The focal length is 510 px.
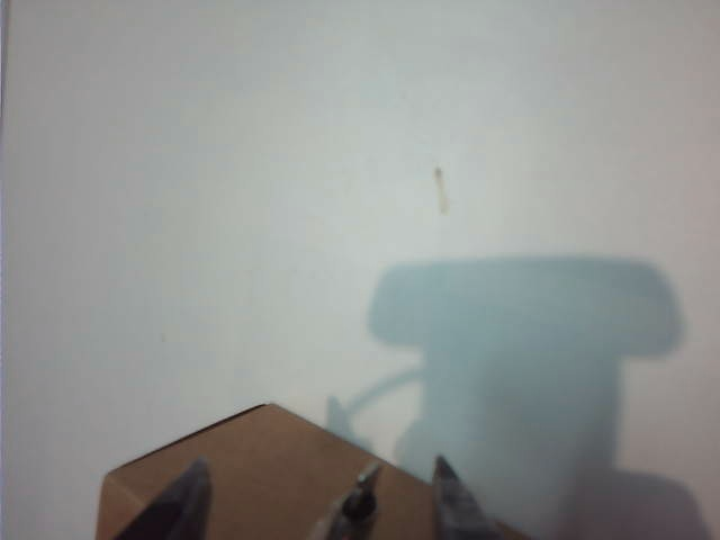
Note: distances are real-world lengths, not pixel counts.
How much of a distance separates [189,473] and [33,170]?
244mm

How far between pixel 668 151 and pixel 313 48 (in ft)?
0.38

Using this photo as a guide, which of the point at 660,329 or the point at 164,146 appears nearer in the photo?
the point at 660,329

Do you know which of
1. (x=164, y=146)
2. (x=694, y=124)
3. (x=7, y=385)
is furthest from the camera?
(x=7, y=385)

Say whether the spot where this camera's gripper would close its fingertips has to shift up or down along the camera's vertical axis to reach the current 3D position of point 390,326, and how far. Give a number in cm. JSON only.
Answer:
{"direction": "up", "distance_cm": 2.0}

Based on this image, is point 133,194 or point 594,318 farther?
point 133,194

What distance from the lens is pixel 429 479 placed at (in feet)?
0.54

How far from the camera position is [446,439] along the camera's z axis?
0.524 feet

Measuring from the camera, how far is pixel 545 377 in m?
0.14

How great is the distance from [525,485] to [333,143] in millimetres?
123

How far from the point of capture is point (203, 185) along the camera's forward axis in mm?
206

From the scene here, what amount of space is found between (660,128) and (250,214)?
0.14 meters

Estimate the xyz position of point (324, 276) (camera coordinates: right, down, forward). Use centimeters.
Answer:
(-1.6, 0.2, 17.9)

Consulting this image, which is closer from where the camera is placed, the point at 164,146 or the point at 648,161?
the point at 648,161

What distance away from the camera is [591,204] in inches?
5.34

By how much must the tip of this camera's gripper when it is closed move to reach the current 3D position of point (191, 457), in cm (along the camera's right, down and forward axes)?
(-4.2, 1.5, 5.2)

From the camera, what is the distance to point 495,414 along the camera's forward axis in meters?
0.15

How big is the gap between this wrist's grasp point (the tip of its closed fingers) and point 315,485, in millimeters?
57

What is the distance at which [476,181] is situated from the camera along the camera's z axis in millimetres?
150

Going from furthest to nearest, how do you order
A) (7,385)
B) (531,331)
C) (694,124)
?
(7,385), (531,331), (694,124)

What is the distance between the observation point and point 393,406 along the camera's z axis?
0.554 ft

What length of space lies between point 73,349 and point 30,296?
4.5cm

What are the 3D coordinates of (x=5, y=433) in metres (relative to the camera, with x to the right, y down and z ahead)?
(-0.210, 0.093, 0.293)

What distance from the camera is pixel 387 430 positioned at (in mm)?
170

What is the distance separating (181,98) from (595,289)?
6.77 inches

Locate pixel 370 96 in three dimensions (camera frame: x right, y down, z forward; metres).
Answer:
(0.000, -0.057, 0.166)

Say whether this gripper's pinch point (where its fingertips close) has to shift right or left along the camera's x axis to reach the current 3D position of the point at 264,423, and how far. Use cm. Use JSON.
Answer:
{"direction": "left", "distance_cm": 2.7}
